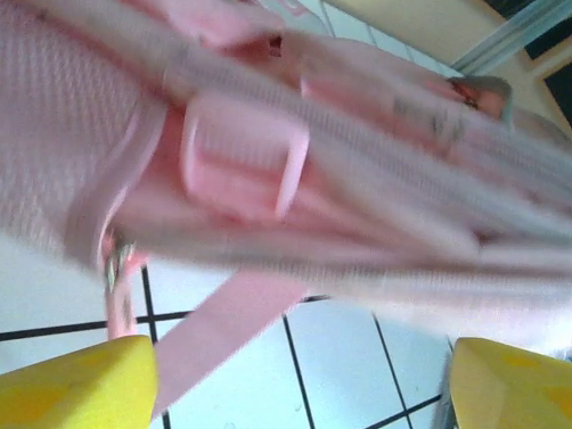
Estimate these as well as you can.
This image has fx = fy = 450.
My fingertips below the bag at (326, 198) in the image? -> Yes.
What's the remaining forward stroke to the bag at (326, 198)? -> Something like 4.9 cm.
